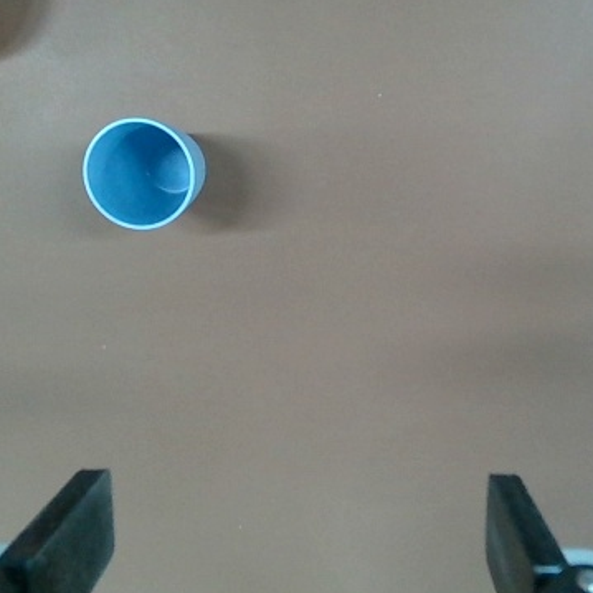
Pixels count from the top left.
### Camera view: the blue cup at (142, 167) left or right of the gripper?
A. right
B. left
B

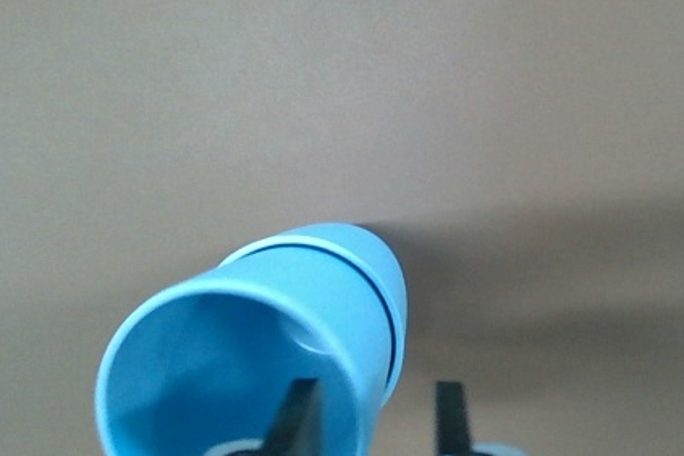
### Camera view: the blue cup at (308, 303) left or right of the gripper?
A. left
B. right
A

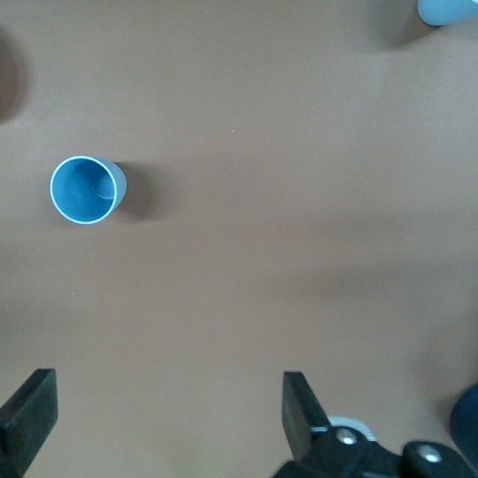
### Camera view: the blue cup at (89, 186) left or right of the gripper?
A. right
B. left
B

